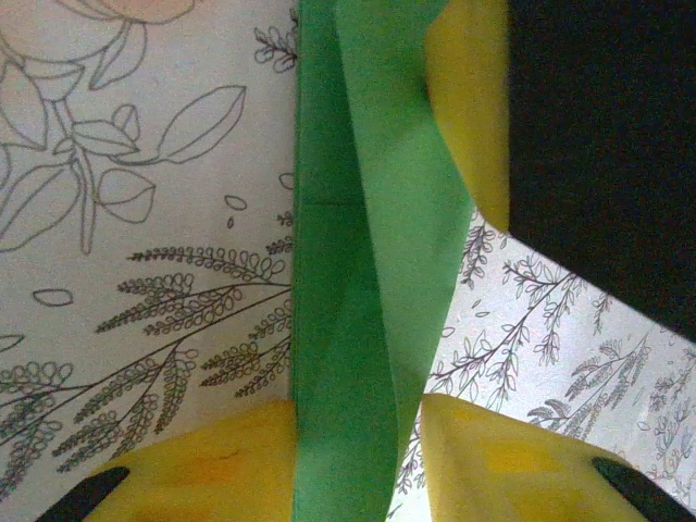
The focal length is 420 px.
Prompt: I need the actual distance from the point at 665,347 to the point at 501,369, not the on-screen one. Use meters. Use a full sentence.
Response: The vector from the point at 665,347 to the point at 501,369 has a length of 0.113 m.

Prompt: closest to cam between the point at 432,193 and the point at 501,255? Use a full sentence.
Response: Between the point at 432,193 and the point at 501,255, the one that comes first in depth is the point at 432,193.

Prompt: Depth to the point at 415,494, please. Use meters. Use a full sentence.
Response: Seen from the camera, the point at 415,494 lies at a depth of 0.121 m.

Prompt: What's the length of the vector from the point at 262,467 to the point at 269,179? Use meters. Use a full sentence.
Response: Going straight from the point at 262,467 to the point at 269,179 covers 0.053 m.

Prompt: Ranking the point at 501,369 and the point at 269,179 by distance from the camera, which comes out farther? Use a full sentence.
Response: Between the point at 501,369 and the point at 269,179, the object deeper in the scene is the point at 501,369.

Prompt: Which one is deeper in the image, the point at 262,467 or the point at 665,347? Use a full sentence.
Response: Ranking the point at 665,347 and the point at 262,467 by depth, the farther comes out as the point at 665,347.

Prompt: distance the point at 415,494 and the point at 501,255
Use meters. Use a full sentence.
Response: The segment joining the point at 415,494 and the point at 501,255 has a length of 0.074 m.

